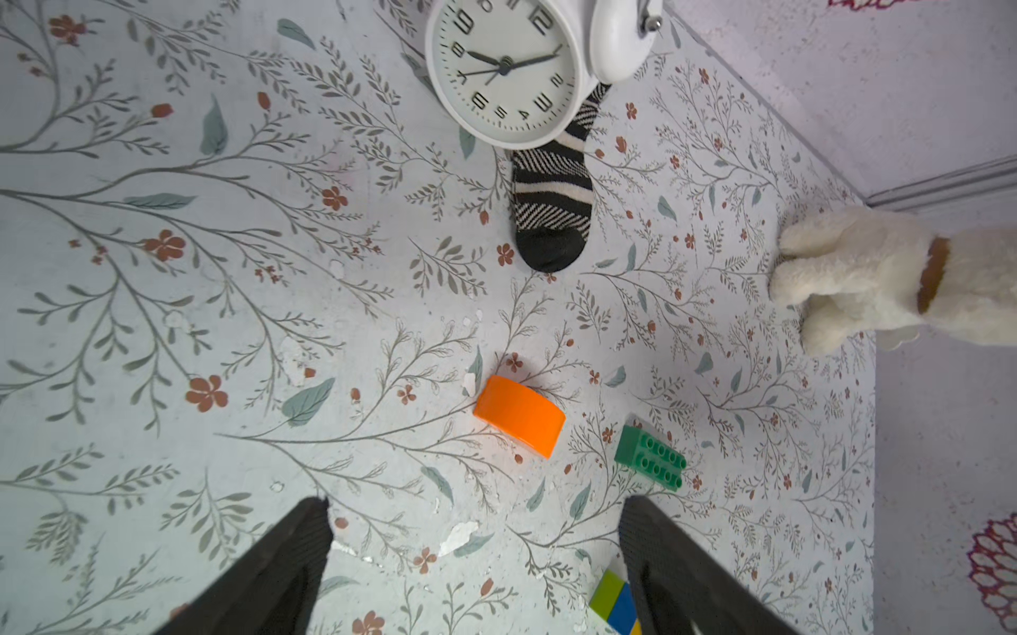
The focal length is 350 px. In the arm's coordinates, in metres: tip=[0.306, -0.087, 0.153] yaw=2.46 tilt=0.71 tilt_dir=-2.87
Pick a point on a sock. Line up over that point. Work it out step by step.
Sock: at (552, 186)
Where the gripper would land: (380, 419)
Gap right in the image ≈ 0.128 m
Gap up in the image ≈ 0.163 m
Image right, in the arm's axes = (cos(yaw), sin(yaw)) = (cos(2.46), sin(2.46)) = (-0.777, 0.630)
Image up, in the arm's axes = (-sin(yaw), cos(yaw)) = (-0.630, -0.777)
Move = gap right × image right + gap up × image up = 0.128 × (-0.777, 0.630) + 0.163 × (-0.630, -0.777) = (-0.202, -0.046) m
Target = tip + move = (0.306, -0.087) + (-0.202, -0.046) = (0.104, -0.133) m
Distance to move = √((-0.202)² + (-0.046)²) = 0.207 m
Lined up before moving (within 0.02 m)? 0.207 ≥ 0.02, so no
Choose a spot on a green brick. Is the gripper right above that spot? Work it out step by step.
Green brick: at (641, 453)
Where the gripper would land: (380, 419)
Gap right in the image ≈ 0.213 m
Gap up in the image ≈ -0.041 m
Image right, in the arm's axes = (cos(yaw), sin(yaw)) = (cos(2.46), sin(2.46)) = (-0.777, 0.630)
Image up, in the arm's axes = (-sin(yaw), cos(yaw)) = (-0.630, -0.777)
Move = gap right × image right + gap up × image up = 0.213 × (-0.777, 0.630) + (-0.041) × (-0.630, -0.777) = (-0.140, 0.166) m
Target = tip + move = (0.306, -0.087) + (-0.140, 0.166) = (0.166, 0.079) m
Distance to move = √((-0.140)² + 0.166²) = 0.217 m
Lined up (within 0.02 m)? 0.217 ≥ 0.02, so no
